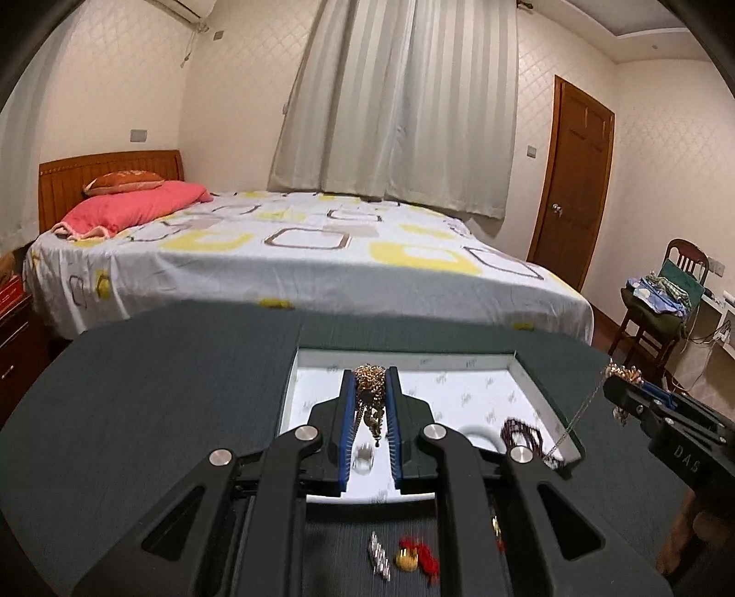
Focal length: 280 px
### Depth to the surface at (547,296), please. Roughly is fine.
0.59 meters

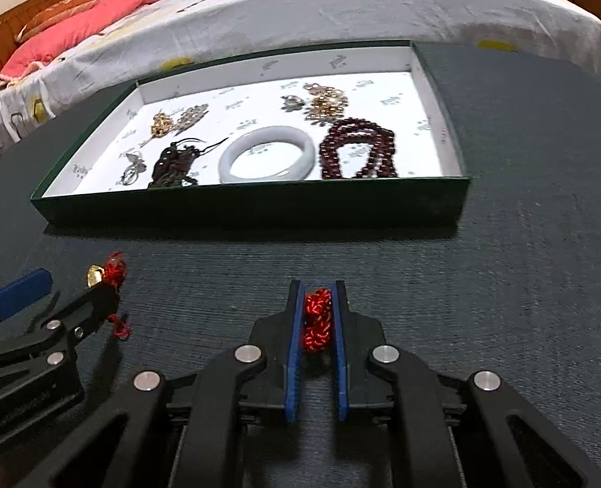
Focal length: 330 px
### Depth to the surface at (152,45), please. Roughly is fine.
0.51 meters

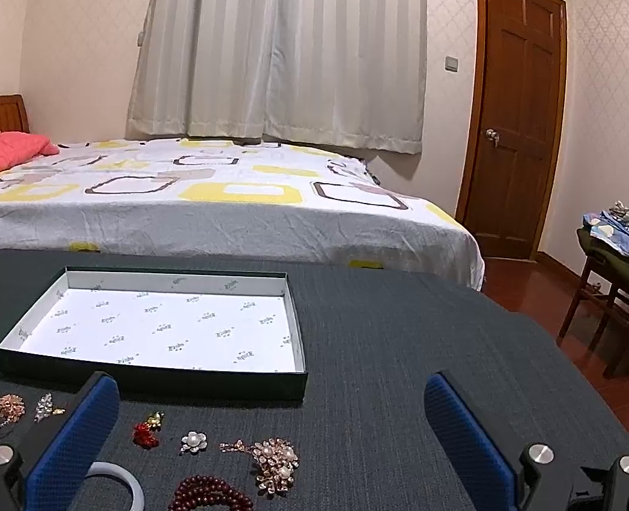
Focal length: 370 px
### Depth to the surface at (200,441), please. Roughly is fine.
0.26 meters

